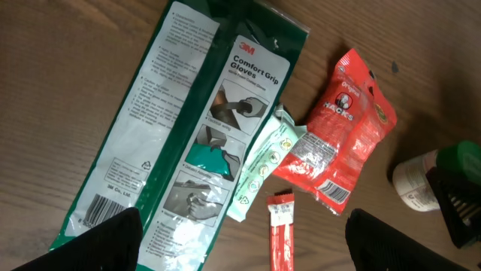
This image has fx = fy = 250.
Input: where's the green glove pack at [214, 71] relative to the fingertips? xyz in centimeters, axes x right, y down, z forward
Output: (-2.5, -9.4, 13.6)
